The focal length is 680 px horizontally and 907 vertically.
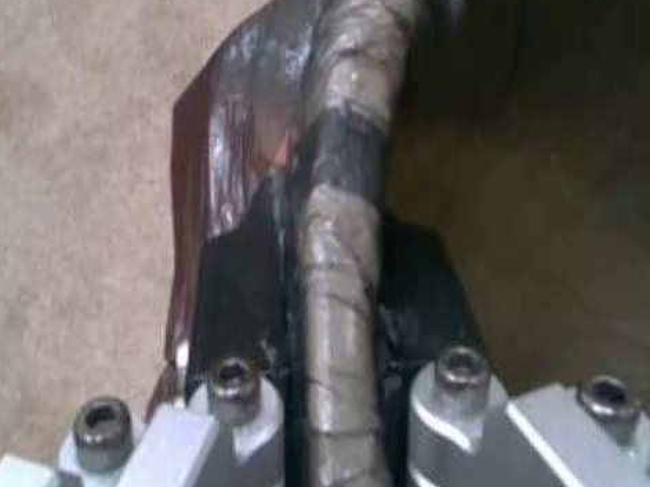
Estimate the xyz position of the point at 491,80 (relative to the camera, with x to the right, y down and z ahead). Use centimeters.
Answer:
(4.7, -3.5, 19.7)

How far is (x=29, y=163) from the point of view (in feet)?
1.84

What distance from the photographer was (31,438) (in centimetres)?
44.6

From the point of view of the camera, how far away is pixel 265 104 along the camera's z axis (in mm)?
171

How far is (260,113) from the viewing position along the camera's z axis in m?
0.17

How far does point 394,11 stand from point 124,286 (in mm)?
410

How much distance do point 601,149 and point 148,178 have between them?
42.1 cm

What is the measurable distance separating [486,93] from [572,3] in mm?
28

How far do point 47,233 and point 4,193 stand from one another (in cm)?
5.4

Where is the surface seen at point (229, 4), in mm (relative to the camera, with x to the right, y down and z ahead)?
(-98, -185, 691)

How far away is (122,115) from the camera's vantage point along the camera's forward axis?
0.60 metres

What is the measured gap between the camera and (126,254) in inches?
20.70

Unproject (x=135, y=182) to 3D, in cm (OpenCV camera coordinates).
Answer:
(-15.9, -3.8, 56.1)

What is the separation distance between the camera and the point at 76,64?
0.62 meters

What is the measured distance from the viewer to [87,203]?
54.6 cm

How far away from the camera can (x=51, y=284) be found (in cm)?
50.6

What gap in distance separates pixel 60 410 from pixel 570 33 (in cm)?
38.6

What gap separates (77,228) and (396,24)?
17.60 inches
